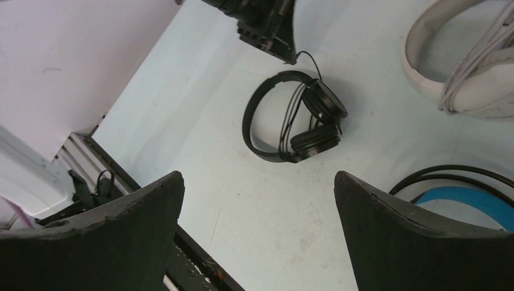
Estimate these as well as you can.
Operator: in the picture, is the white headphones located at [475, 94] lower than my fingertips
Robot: No.
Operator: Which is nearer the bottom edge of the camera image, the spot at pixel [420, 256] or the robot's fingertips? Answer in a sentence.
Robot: The spot at pixel [420, 256] is closer to the bottom edge than the robot's fingertips.
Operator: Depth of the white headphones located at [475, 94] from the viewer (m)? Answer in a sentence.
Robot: The distance between the lens and the white headphones located at [475, 94] is 0.280 metres.
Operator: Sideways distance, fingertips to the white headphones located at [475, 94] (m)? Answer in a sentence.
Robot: Compared with the fingertips, the white headphones located at [475, 94] sits off to the side by 0.236 metres to the right.
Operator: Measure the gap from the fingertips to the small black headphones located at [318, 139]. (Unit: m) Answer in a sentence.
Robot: The gap from the gripper tips to the small black headphones located at [318, 139] is around 0.214 metres.
